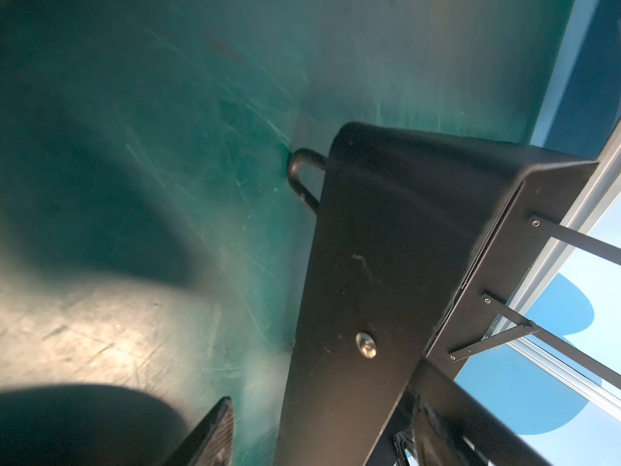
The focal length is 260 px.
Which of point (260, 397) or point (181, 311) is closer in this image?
point (181, 311)

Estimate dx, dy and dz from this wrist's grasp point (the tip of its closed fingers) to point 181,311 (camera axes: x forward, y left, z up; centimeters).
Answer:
(1.0, 5.2, 3.2)

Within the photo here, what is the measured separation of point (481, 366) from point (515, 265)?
2.197 feet

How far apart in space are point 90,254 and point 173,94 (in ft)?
0.149

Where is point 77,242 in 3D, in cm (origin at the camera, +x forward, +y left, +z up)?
(7.1, 6.0, -0.3)

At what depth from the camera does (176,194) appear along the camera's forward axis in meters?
0.081

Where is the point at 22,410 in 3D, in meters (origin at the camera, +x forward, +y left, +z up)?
(0.079, 0.087, -0.050)

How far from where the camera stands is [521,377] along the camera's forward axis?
2.305 ft

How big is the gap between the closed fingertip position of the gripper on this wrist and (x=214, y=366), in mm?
60

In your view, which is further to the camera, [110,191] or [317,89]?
[317,89]

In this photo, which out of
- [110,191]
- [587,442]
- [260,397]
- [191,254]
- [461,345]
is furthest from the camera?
[587,442]

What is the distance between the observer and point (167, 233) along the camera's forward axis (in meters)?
0.084

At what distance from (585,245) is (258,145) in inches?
11.19

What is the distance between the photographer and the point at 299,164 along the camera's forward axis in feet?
0.329

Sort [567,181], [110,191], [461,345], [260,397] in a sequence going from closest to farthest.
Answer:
[110,191] → [260,397] → [567,181] → [461,345]

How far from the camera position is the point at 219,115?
7.9 centimetres

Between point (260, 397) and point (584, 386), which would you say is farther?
point (584, 386)

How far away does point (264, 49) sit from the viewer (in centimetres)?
7.9

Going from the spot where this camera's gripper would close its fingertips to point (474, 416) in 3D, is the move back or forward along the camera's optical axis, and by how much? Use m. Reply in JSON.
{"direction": "back", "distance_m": 0.025}

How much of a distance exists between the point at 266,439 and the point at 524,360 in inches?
34.46

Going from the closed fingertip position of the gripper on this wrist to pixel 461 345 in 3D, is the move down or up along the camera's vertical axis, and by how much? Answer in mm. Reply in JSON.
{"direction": "down", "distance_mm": 81}

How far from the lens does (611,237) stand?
294 millimetres

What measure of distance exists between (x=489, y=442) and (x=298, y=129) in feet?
0.344

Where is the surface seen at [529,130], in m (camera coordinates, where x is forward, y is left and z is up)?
(0.268, -0.227, 0.098)

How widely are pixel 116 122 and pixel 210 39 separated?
0.029m

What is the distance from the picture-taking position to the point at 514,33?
163mm

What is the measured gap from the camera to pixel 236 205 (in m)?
0.095
